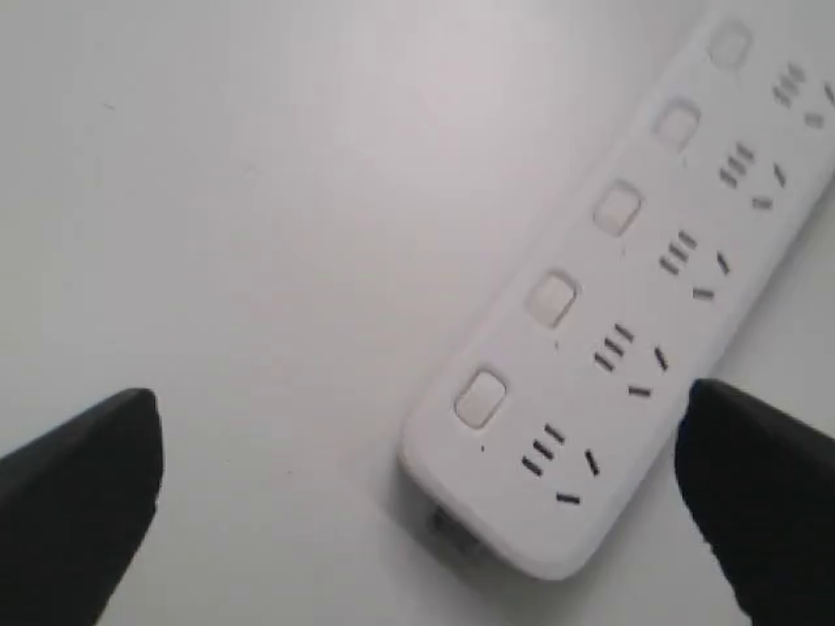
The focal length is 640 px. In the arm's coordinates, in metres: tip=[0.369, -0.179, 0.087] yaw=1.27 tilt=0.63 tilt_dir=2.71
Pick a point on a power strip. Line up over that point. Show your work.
Power strip: at (535, 436)
Where the gripper would land: (389, 456)
Error right in the picture ≈ 0.045 m
Error up in the picture ≈ 0.007 m
Picture right, in the arm's axes = (cos(yaw), sin(yaw)) = (cos(1.27), sin(1.27)) = (0.296, 0.955)
Picture up, in the arm's axes = (-sin(yaw), cos(yaw)) = (-0.955, 0.296)
Move = error right * picture right + error up * picture up = 0.045 * (0.296, 0.955) + 0.007 * (-0.955, 0.296) = (0.007, 0.045) m
Goal = tip + move = (0.369, -0.179) + (0.007, 0.045) = (0.376, -0.134) m
Distance to move = sqrt(0.007^2 + 0.045^2) = 0.046 m
Lined up to begin with (within 0.02 m)? 0.046 >= 0.02, so no
